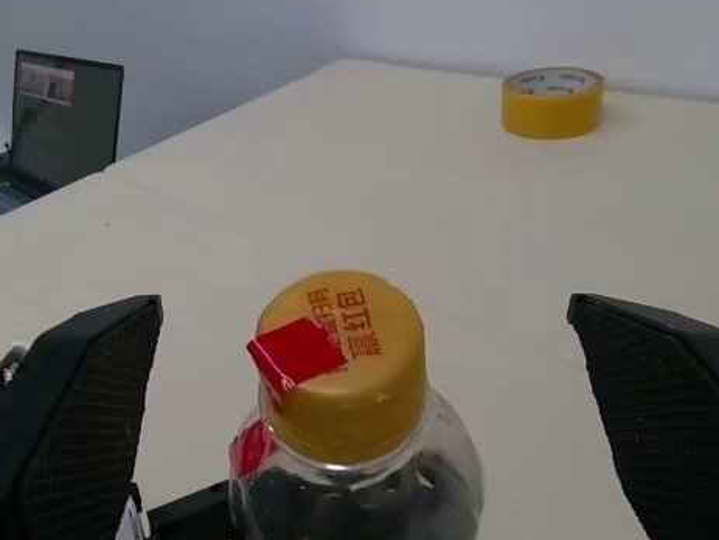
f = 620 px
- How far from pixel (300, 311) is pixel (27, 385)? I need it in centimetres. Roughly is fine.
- That's roughly 5 centimetres.
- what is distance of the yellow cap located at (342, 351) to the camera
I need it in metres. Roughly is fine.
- The yellow cap located at (342, 351) sits about 0.10 metres away.
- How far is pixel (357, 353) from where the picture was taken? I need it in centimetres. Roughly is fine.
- 10 centimetres, roughly.
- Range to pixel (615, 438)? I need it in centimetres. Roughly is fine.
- The camera is 9 centimetres from pixel (615, 438).
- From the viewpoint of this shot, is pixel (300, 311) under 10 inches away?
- Yes.
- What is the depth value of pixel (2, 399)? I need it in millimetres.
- It's 62 millimetres away.
